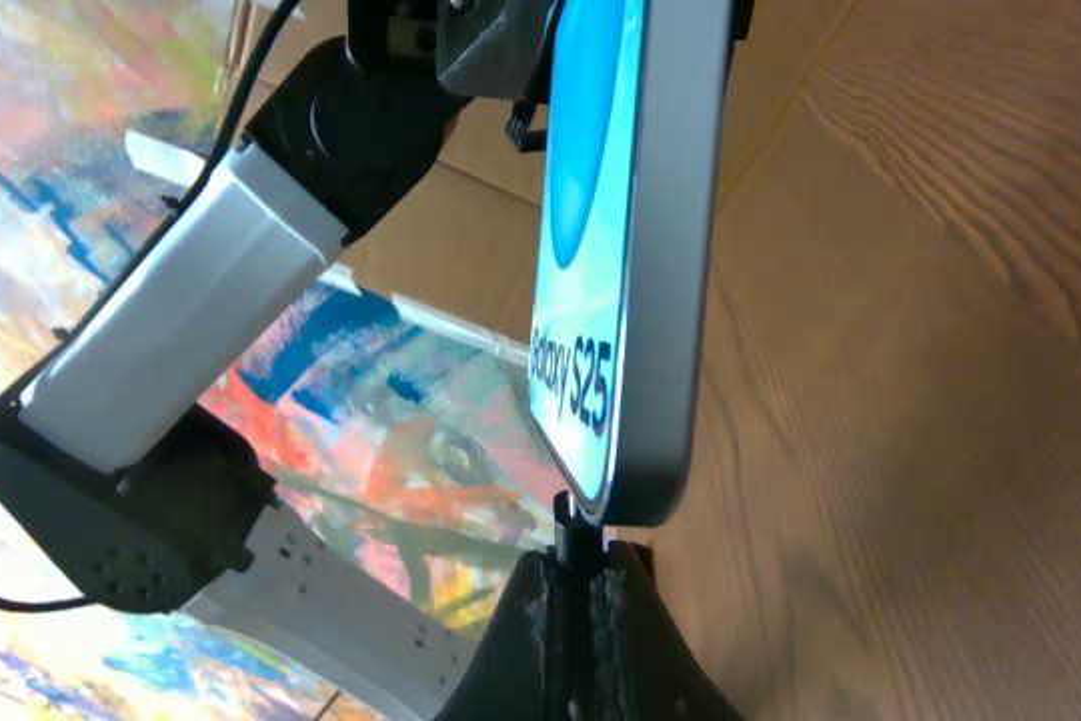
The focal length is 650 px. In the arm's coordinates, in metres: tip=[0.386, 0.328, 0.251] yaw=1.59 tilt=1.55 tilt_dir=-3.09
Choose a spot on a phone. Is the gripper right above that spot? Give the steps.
Phone: at (645, 151)
Spot straight below the gripper: right of the picture
Offset right in the picture ≈ 0.061 m (measured parallel to the ground, though from here the point appears left of the landing spot)
Offset up in the picture ≈ -0.014 m
Picture right, in the arm's axes = (cos(yaw), sin(yaw)) = (cos(1.59), sin(1.59)) = (-0.019, 1.000)
Picture up, in the arm's axes = (-sin(yaw), cos(yaw)) = (-1.000, -0.019)
Move = offset right * picture right + offset up * picture up = 0.061 * (-0.019, 1.000) + (-0.014) * (-1.000, -0.019) = (0.013, 0.061) m
Goal = tip + move = (0.386, 0.328) + (0.013, 0.061) = (0.399, 0.389) m
Distance to move = sqrt(0.013^2 + 0.061^2) = 0.062 m
Lined up (within 0.02 m)? 0.062 >= 0.02, so no
